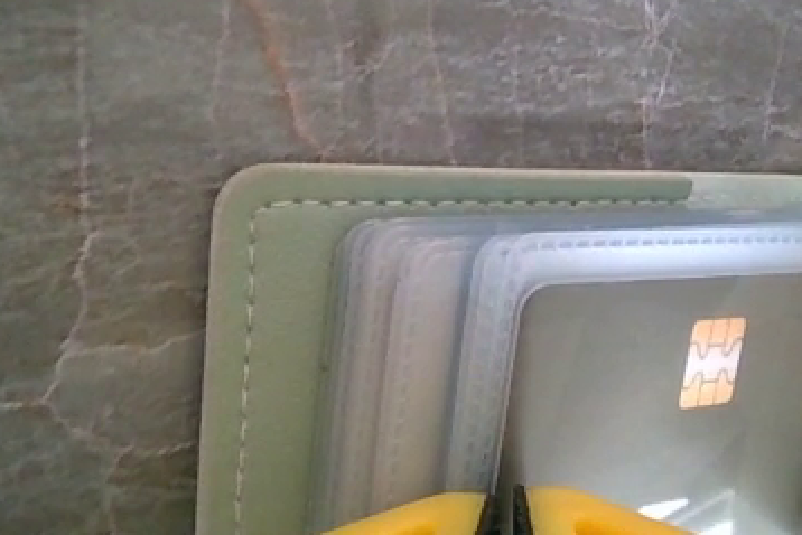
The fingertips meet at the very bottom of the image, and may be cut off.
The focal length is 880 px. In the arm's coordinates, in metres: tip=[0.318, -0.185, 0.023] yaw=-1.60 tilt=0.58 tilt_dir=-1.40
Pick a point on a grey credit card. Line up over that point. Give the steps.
Grey credit card: pixel (657, 381)
Where the gripper would land: (436, 460)
Error right in the image: about 0.024 m
Error up in the image: about 0.008 m
Image right, in the arm's axes = (cos(yaw), sin(yaw)) = (cos(-1.60), sin(-1.60)) = (-0.029, -1.000)
Image up, in the arm's axes = (-sin(yaw), cos(yaw)) = (1.000, -0.029)
Move = error right * image right + error up * image up = 0.024 * (-0.029, -1.000) + 0.008 * (1.000, -0.029) = (0.007, -0.024) m
Goal = tip + move = (0.318, -0.185) + (0.007, -0.024) = (0.325, -0.209) m
Distance to move = sqrt(0.007^2 + (-0.024)^2) = 0.025 m
Already lined up (within 0.02 m)? 0.025 >= 0.02, so no
